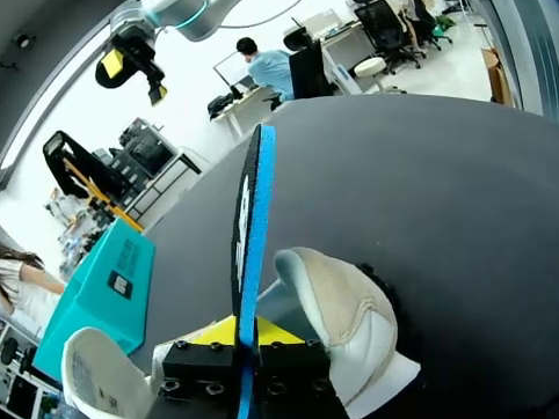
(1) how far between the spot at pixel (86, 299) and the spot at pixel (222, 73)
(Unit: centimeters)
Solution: Just about 297.4 cm.
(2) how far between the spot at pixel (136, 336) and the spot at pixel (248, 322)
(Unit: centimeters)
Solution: Just about 36.4 cm.
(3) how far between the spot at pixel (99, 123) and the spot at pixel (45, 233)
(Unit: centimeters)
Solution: Just about 184.6 cm.
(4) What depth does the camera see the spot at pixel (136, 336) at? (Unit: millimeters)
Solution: Somewhere near 320 mm.
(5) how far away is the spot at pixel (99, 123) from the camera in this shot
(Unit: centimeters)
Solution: The depth is 227.5 cm.
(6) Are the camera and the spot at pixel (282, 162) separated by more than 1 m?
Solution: No
